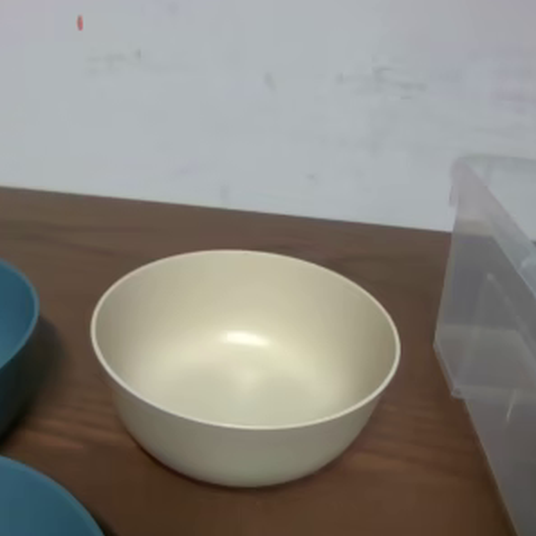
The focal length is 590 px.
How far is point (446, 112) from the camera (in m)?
0.55
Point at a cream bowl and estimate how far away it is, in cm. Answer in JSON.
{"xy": [246, 345], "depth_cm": 39.9}
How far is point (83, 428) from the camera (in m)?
0.34
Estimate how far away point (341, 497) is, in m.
0.31
